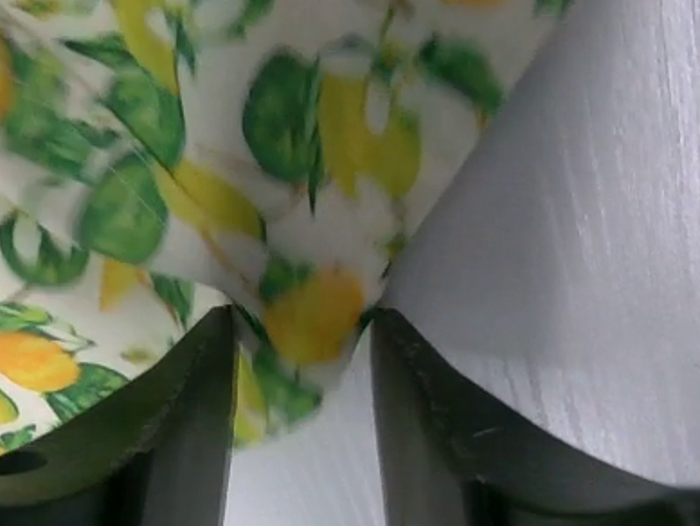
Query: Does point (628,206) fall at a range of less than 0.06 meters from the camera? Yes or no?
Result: no
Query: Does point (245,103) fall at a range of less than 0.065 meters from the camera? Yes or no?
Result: no
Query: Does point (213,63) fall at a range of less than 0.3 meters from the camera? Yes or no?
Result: yes
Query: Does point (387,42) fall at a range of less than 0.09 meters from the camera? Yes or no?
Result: no
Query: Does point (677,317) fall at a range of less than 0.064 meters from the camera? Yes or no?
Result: no
